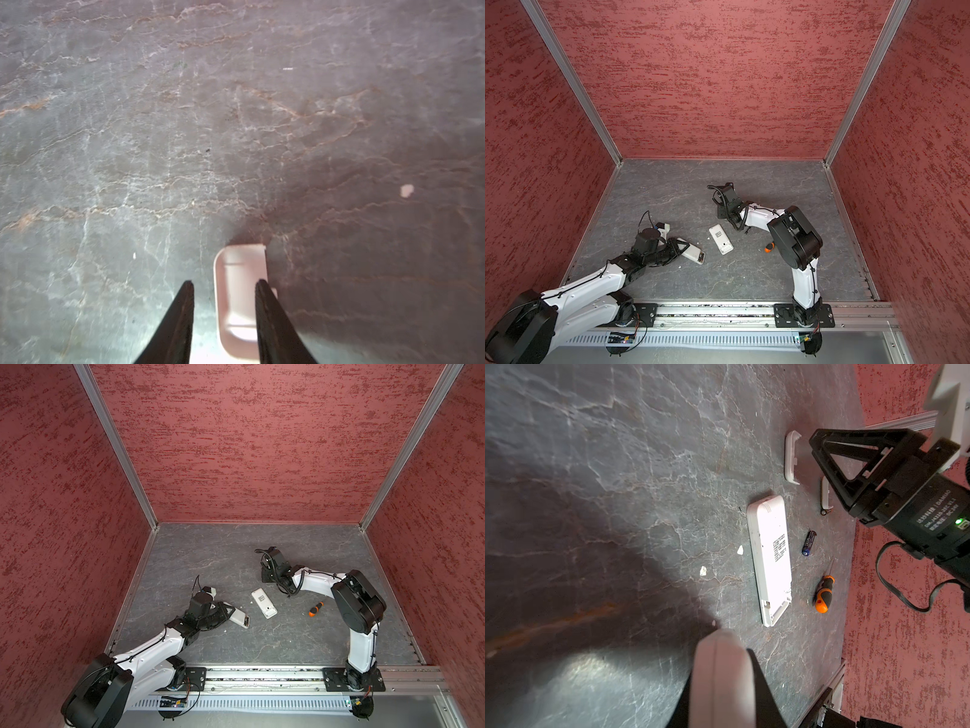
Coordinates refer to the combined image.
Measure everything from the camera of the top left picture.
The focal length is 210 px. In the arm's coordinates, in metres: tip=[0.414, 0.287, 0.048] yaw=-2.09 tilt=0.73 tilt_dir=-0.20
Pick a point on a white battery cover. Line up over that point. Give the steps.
White battery cover: pixel (239, 283)
Where the gripper would land: (232, 278)
Error right in the image ≈ 0.004 m
Error up in the image ≈ -0.003 m
Image right, in the arm's axes = (cos(yaw), sin(yaw)) = (cos(-2.09), sin(-2.09)) = (-0.496, -0.868)
Image up, in the arm's axes = (-sin(yaw), cos(yaw)) = (0.868, -0.496)
Move = error right * image right + error up * image up = 0.004 * (-0.496, -0.868) + (-0.003) * (0.868, -0.496) = (-0.005, -0.002) m
Goal = tip + move = (0.414, 0.287) + (-0.005, -0.002) = (0.409, 0.285) m
Distance to move = sqrt((-0.005)^2 + (-0.002)^2) = 0.005 m
Lined up before the move (within 0.02 m)? 0.005 < 0.02, so yes
